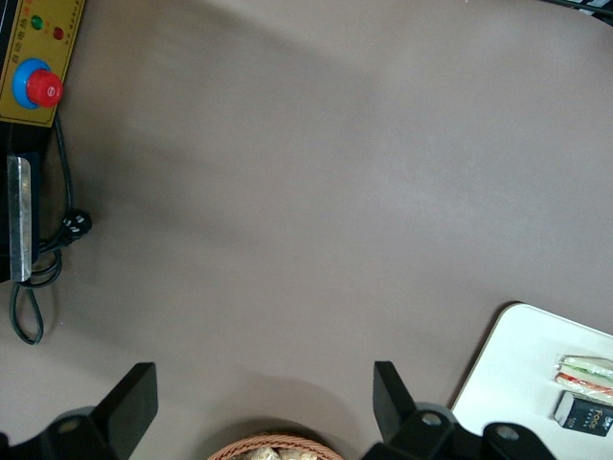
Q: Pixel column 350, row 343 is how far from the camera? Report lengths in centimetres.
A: Approximately 55.1 cm
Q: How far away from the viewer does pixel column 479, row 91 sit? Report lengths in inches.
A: Approximately 19.2 in
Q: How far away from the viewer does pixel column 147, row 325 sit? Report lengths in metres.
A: Approximately 0.552 m
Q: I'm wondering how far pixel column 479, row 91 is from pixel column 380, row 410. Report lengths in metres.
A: Approximately 0.483 m
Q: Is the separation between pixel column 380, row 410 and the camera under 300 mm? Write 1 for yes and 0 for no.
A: 1
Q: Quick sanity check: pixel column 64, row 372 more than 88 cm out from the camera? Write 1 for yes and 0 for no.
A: 0
